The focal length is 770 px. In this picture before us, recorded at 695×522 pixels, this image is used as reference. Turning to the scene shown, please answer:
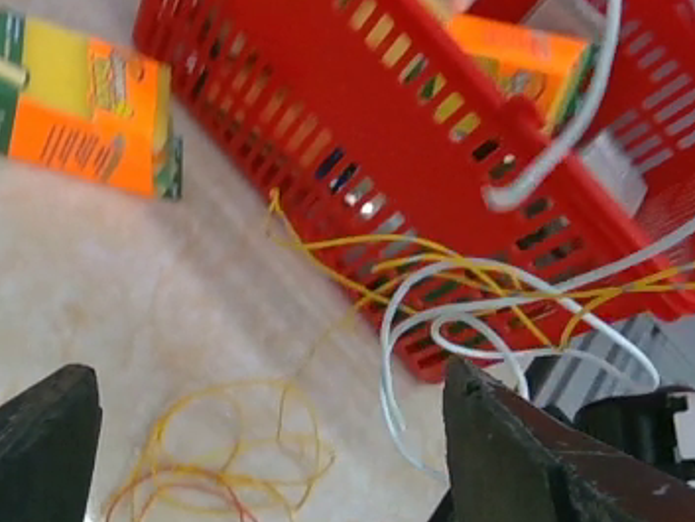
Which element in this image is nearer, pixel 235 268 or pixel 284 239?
pixel 235 268

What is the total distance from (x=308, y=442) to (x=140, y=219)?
0.666ft

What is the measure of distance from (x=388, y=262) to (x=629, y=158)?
280mm

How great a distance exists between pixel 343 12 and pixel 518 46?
19.8 cm

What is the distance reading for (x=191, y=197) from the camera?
1.949ft

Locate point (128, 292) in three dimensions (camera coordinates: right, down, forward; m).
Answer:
(-0.152, 0.022, 0.522)

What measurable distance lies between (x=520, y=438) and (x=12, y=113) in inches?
18.18

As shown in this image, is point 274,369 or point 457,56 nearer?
point 457,56

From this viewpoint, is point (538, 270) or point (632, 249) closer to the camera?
point (632, 249)

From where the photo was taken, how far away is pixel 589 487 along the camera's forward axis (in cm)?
8.7

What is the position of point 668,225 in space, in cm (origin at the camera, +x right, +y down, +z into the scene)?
(24.4, -2.7, 61.7)

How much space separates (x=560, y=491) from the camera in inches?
3.54

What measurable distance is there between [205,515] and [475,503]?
38.8 cm

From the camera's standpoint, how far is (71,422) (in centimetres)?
12.3

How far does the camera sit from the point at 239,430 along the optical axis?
520mm

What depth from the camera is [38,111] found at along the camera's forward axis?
18.93 inches

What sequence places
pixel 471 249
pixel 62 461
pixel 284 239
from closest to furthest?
pixel 62 461, pixel 471 249, pixel 284 239

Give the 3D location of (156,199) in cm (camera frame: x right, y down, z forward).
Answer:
(-14.5, -4.6, 57.4)

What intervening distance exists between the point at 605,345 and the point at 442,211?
34.0 cm

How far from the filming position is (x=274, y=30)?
1.741 feet

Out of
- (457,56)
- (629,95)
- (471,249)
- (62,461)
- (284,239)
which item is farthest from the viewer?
(629,95)

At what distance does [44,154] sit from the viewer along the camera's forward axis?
516 millimetres

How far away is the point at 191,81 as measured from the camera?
2.000ft
